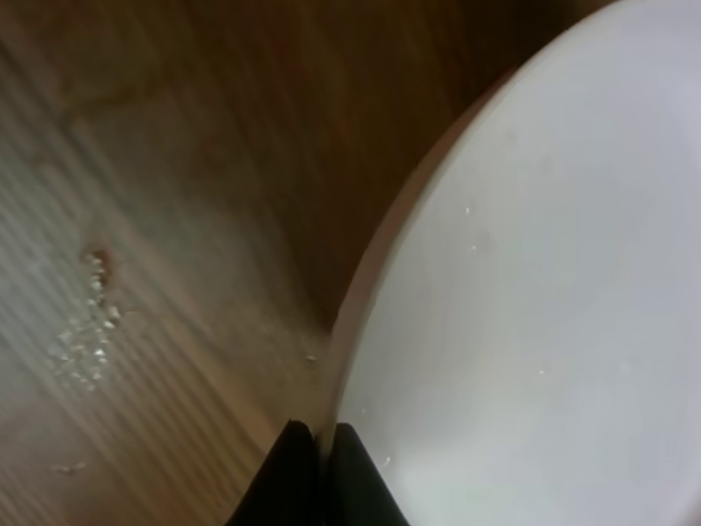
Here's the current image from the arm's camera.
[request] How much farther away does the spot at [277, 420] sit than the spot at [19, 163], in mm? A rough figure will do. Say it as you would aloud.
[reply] seventy millimetres
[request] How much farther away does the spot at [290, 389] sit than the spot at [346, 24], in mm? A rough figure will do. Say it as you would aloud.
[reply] fifty-eight millimetres
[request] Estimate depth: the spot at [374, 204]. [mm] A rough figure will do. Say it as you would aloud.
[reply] two hundred nineteen millimetres
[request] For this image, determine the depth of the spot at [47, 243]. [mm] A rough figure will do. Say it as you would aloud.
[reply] one hundred ninety-six millimetres
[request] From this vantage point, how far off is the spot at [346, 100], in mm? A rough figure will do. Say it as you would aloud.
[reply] one hundred ninety-nine millimetres
